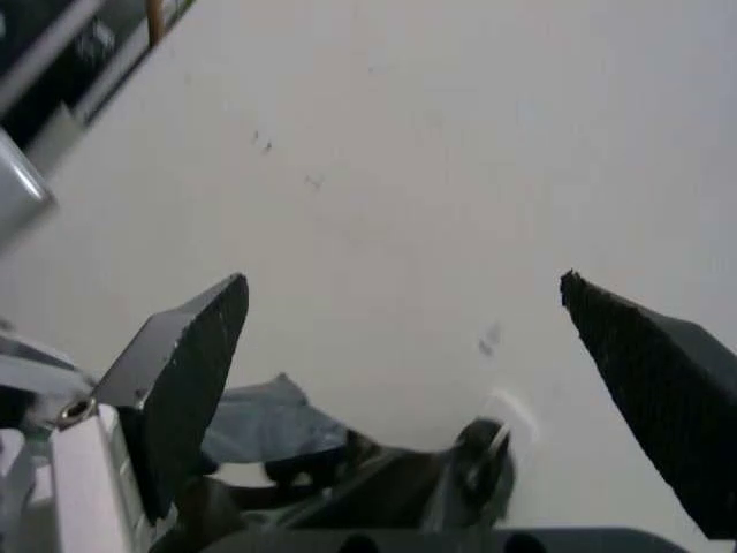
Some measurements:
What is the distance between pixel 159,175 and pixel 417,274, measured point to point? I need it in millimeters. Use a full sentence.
The real-world distance between pixel 159,175 and pixel 417,274 is approximately 421mm.
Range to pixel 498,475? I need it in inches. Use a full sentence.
In camera coordinates, pixel 498,475 has a depth of 12.7in.
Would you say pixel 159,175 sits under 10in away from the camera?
no
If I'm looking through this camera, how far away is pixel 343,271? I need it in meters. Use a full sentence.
In camera coordinates, pixel 343,271 has a depth of 0.463m.
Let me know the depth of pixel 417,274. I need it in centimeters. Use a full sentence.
Measured from the camera, pixel 417,274 is 44.2cm away.
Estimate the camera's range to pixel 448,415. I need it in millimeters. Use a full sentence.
From where the picture was taken, pixel 448,415 is about 386mm away.
